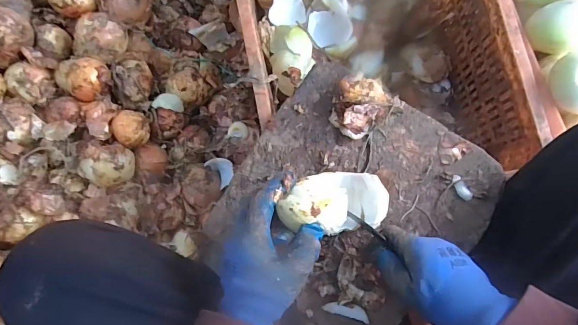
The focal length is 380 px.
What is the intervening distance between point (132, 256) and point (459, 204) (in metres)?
0.37

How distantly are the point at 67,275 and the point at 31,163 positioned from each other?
42.0 cm

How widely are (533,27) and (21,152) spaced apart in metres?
0.84

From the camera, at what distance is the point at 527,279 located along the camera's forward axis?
1.184ft

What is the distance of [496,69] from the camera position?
54.2cm

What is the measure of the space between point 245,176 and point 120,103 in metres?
0.37

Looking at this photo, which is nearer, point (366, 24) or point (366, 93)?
point (366, 93)

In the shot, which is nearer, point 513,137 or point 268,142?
point 268,142

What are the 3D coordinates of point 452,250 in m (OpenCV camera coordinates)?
(0.163, 0.087, 0.378)

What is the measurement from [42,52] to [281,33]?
447mm

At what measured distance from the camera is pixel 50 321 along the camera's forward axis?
342 mm

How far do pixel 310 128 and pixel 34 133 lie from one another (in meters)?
0.51

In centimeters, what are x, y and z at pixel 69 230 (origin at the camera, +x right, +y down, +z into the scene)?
(-21.2, 6.5, 36.6)

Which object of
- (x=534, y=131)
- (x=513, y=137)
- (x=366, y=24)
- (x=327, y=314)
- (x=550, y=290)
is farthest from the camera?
(x=366, y=24)

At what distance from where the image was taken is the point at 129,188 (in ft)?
2.29

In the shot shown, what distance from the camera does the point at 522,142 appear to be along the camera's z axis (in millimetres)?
515

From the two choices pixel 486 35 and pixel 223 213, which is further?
pixel 486 35

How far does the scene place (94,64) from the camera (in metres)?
0.66

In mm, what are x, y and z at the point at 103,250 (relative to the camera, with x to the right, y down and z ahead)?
(-181, 86, 371)

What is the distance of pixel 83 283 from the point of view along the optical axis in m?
0.36

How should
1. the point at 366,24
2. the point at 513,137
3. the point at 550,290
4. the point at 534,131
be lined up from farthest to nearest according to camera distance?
the point at 366,24 > the point at 513,137 > the point at 534,131 > the point at 550,290

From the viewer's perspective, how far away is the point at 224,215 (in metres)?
0.47

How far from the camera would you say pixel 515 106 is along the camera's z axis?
51.6cm
